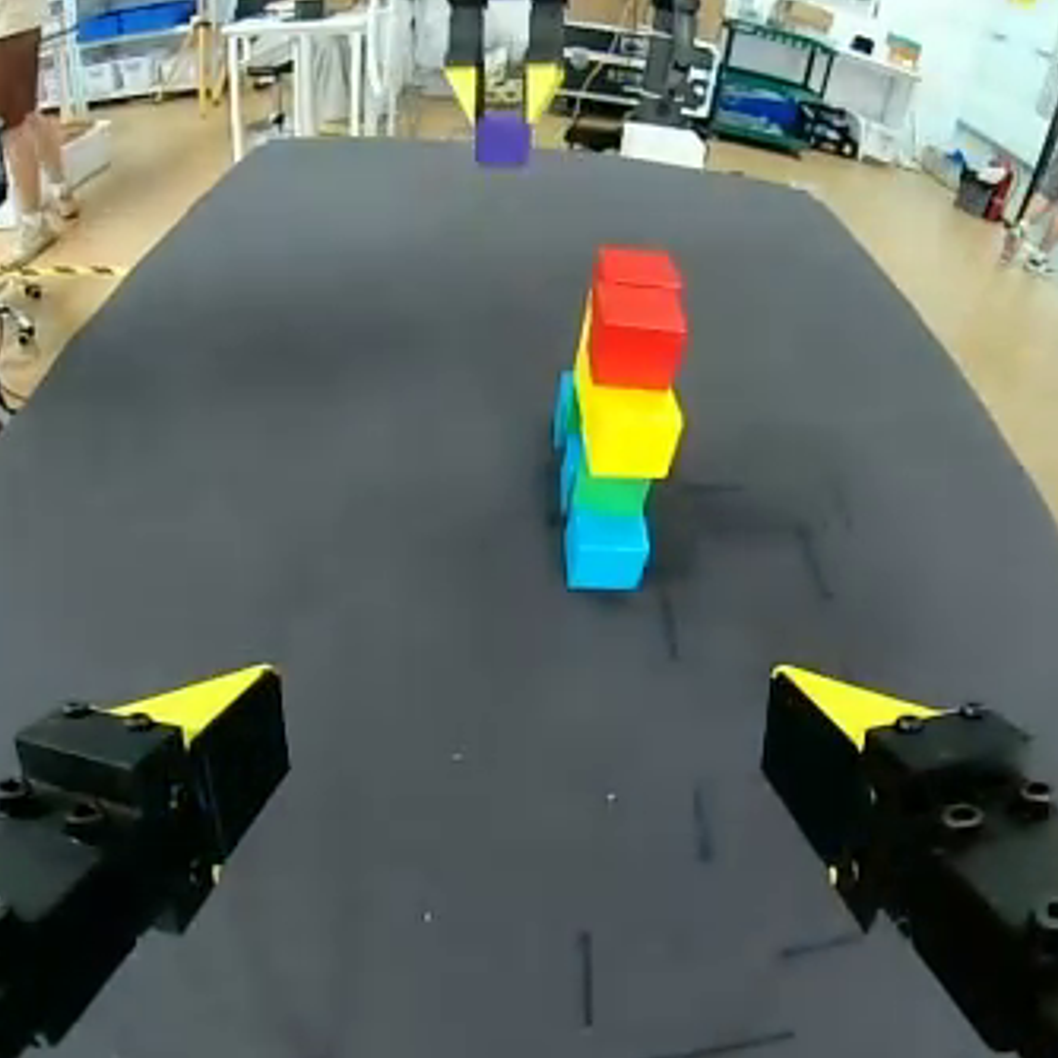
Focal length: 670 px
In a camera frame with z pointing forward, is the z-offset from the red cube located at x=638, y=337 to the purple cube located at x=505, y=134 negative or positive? Positive.
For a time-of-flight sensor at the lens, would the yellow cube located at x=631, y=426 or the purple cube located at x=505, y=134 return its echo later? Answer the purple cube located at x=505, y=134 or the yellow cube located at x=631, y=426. The purple cube.
